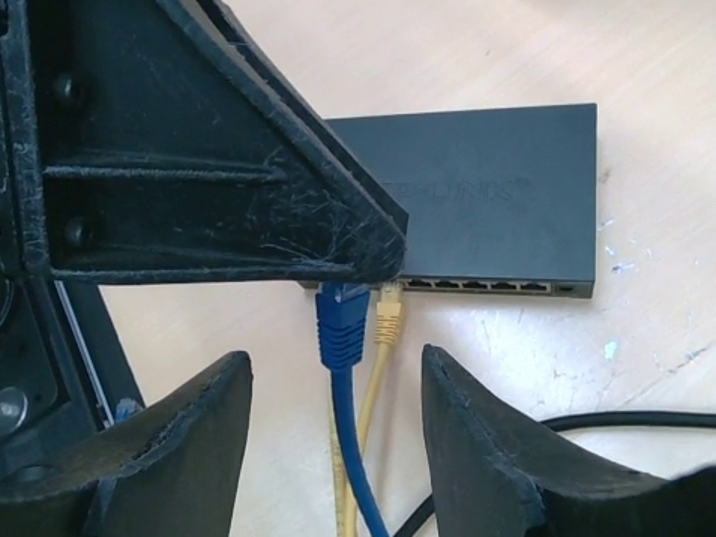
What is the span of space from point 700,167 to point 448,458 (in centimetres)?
26.8

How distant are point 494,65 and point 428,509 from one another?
257 millimetres

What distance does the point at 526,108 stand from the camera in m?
0.318

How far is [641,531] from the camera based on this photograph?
0.136 feet

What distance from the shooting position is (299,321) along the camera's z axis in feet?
1.107

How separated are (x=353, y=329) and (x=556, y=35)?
28.4cm

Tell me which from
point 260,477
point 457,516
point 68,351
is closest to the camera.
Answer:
point 457,516

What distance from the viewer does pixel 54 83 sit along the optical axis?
0.114m

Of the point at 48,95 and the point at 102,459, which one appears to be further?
the point at 48,95

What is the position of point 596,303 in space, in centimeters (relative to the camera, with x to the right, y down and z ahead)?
(11.8, 1.8, 29.2)

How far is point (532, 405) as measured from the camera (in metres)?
0.283

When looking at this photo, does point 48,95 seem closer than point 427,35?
Yes

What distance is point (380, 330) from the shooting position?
0.304m

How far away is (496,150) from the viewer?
1.029 feet

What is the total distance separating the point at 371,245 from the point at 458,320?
0.182 meters

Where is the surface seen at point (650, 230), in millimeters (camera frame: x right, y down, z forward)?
(147, -19, 298)

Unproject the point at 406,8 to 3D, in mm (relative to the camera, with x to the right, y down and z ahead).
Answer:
(32, -175, 402)

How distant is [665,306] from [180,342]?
10.46 inches

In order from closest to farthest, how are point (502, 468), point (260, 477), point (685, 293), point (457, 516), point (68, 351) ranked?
point (502, 468) < point (457, 516) < point (685, 293) < point (260, 477) < point (68, 351)

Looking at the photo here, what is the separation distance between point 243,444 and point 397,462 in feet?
0.564

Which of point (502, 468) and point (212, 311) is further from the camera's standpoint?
point (212, 311)

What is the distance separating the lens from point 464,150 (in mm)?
319

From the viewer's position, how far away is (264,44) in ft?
1.410
